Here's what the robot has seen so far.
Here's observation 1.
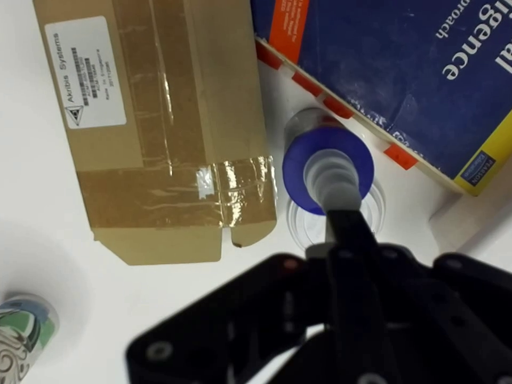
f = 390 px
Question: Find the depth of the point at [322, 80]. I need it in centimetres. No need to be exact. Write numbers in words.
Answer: twenty-nine centimetres

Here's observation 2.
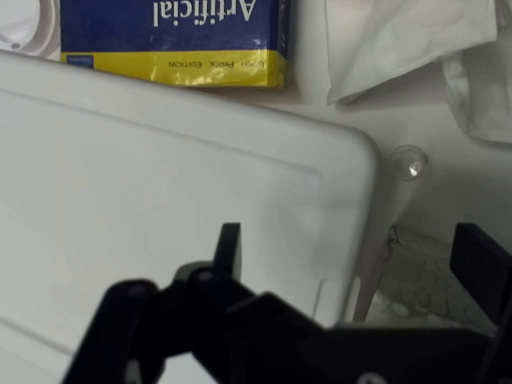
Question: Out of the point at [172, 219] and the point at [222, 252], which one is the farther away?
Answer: the point at [172, 219]

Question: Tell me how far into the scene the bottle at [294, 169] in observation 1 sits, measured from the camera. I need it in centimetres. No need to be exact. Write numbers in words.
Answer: twenty-two centimetres

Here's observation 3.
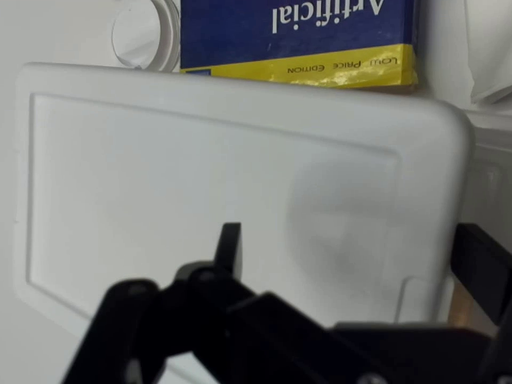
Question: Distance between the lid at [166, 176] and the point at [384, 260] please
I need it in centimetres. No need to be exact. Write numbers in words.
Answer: thirteen centimetres

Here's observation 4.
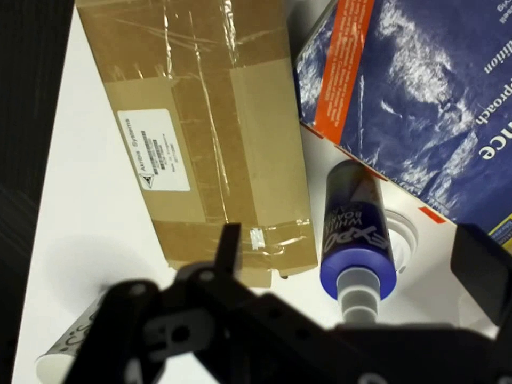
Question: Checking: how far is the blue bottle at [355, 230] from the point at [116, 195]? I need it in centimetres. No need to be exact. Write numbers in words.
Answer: twenty-seven centimetres

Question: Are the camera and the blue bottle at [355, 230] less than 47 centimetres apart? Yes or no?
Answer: yes

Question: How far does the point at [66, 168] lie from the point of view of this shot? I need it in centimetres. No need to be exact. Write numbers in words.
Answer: forty-two centimetres

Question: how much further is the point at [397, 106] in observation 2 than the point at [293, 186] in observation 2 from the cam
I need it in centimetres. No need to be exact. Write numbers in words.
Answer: nine centimetres

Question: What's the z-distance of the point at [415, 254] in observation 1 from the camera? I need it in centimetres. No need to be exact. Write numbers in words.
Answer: thirty-seven centimetres

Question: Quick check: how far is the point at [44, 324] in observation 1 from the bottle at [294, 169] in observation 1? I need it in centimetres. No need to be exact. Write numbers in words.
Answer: thirty-one centimetres

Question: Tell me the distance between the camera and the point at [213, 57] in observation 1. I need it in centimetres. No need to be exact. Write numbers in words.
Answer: twenty-eight centimetres

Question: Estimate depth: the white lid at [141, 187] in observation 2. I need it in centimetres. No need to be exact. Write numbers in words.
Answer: twenty-two centimetres

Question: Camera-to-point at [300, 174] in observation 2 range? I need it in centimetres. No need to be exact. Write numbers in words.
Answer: nineteen centimetres

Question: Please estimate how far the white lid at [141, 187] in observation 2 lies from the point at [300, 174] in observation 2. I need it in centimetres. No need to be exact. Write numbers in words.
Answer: nine centimetres

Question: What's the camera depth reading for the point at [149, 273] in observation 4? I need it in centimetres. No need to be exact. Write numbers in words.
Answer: forty-eight centimetres

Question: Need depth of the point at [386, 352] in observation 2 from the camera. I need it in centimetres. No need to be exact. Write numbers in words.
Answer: nine centimetres

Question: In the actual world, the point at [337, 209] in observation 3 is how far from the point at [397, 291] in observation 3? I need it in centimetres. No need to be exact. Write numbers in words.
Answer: four centimetres

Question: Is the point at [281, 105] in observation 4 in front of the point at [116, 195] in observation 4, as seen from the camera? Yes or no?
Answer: yes

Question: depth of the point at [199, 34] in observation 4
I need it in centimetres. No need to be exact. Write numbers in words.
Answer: twenty-eight centimetres

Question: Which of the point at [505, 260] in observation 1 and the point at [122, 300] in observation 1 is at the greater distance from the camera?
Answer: the point at [122, 300] in observation 1

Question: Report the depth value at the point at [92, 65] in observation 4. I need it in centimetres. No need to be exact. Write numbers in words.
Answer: thirty-six centimetres

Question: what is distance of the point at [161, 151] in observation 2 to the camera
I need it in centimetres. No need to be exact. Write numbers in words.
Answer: twenty-two centimetres

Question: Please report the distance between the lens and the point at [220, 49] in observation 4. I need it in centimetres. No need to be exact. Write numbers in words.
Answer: twenty-eight centimetres

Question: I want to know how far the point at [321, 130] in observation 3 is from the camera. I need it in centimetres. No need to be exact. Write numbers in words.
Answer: seventeen centimetres

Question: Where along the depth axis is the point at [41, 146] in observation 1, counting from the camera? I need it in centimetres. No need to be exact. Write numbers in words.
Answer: thirty-six centimetres

